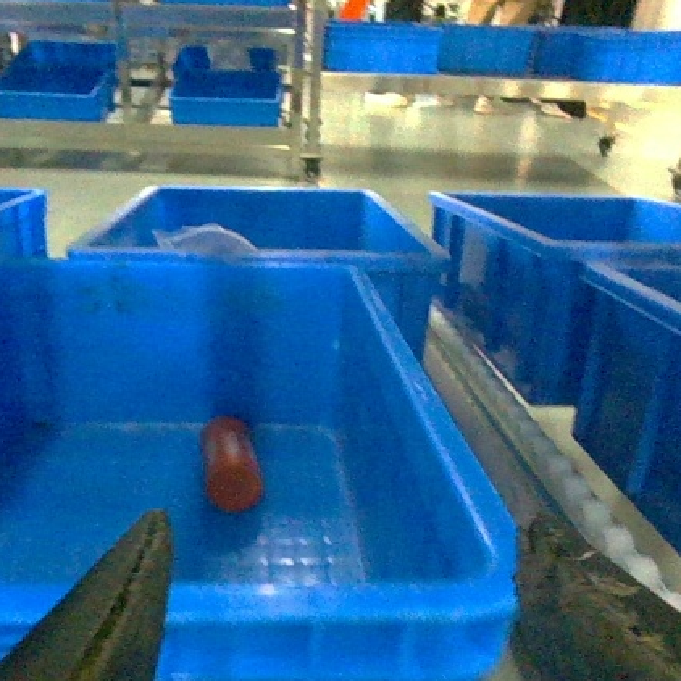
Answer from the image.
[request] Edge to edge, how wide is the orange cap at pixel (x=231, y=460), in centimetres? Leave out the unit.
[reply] 4.0
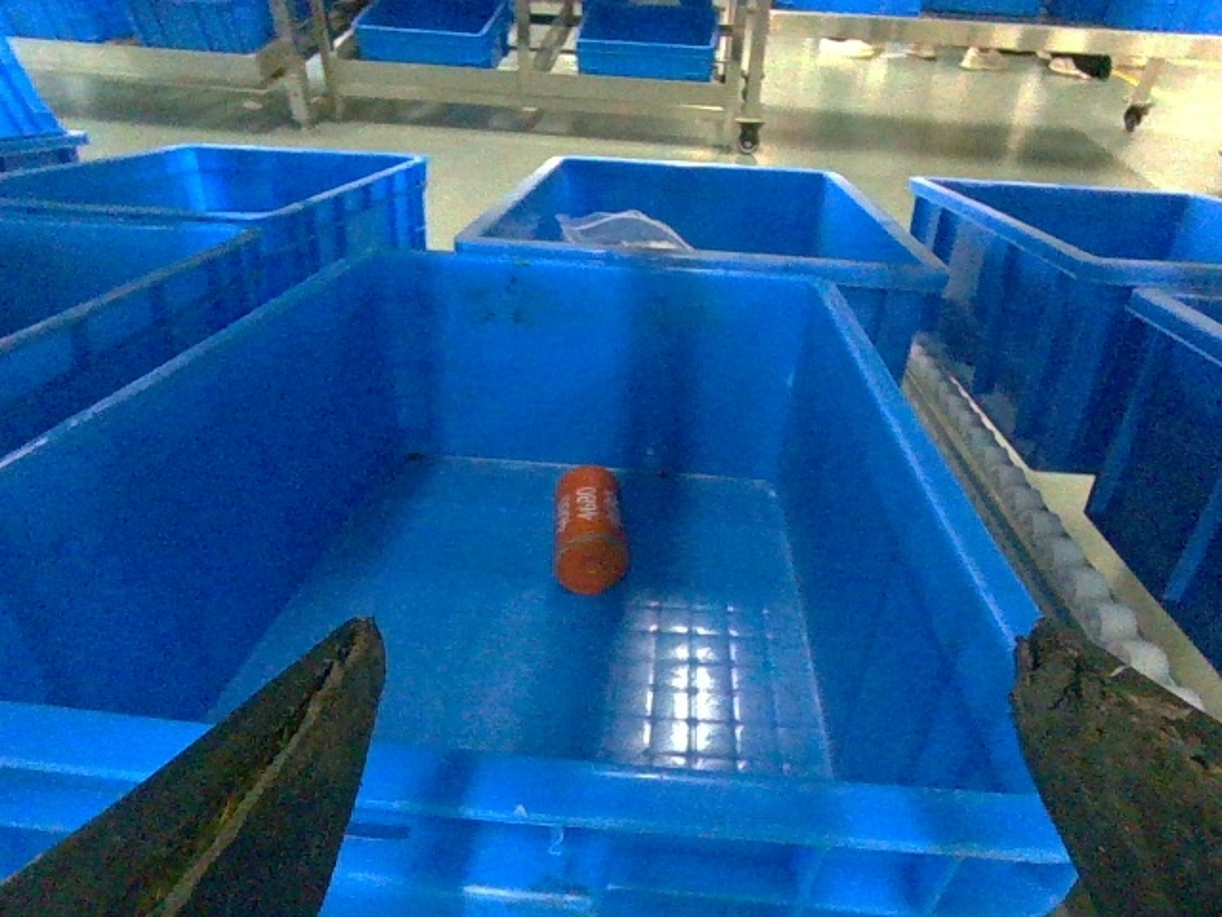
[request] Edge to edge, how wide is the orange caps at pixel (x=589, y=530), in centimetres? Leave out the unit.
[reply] 4.2
